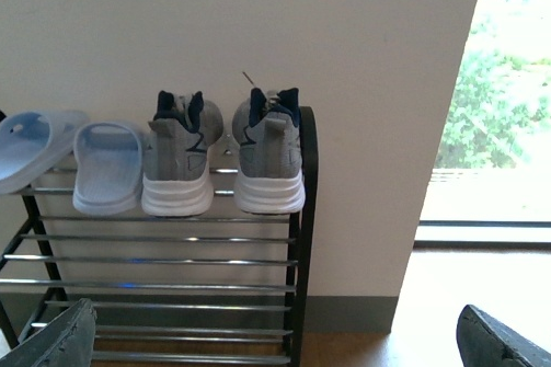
Is the grey sneaker at (x=186, y=125) on the left or right of the gripper as seen in the photo?

left

How far ahead along the tool axis is the grey sneaker at (x=186, y=125) from the TCP? In millimeters, please. Number only.

395

